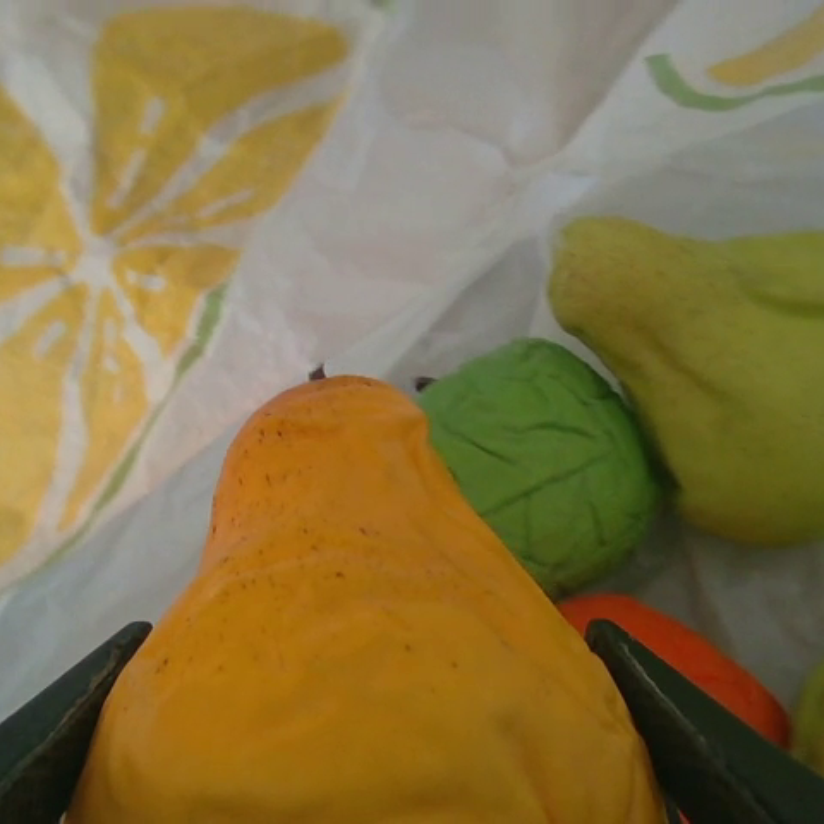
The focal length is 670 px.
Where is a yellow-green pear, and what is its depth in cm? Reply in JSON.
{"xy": [747, 380], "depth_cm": 12.9}
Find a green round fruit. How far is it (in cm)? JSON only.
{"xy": [539, 457], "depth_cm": 13.9}
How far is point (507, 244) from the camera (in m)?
0.26
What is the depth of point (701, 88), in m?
0.25
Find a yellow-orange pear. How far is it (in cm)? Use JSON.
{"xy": [342, 550], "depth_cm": 8.5}
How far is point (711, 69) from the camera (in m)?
0.25
